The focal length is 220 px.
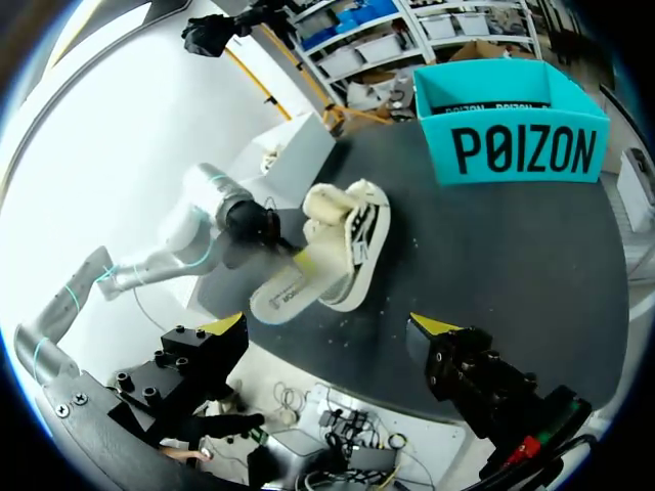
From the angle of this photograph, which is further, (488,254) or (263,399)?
(263,399)

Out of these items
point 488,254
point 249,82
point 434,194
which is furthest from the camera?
point 249,82

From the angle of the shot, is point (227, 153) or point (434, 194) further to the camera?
point (227, 153)

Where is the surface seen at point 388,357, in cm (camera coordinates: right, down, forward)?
(8.9, 17.0, 27.8)

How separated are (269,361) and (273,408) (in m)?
0.347

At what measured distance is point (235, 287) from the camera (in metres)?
0.579

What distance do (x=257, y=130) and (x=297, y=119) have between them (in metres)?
1.420

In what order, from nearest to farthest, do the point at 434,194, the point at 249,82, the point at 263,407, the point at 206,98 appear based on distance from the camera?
1. the point at 434,194
2. the point at 263,407
3. the point at 206,98
4. the point at 249,82

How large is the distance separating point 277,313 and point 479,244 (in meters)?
0.316

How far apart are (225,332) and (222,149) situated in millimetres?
1886

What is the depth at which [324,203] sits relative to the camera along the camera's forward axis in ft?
1.215

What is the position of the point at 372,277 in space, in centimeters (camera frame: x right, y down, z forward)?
(7.6, 6.1, 36.6)

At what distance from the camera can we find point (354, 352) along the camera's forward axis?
12.27 inches

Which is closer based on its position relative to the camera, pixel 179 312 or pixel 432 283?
pixel 432 283

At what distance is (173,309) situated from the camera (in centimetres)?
130.3

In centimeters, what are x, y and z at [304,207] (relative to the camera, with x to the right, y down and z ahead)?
(-4.0, -6.0, 36.2)

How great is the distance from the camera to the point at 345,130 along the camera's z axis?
2163 millimetres

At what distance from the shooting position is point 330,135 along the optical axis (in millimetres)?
658

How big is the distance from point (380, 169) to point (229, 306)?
1.787 feet

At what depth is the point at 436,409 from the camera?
198mm

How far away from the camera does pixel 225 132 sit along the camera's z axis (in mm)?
1543

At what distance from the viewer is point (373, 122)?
1.974m

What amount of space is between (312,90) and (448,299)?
8.288ft
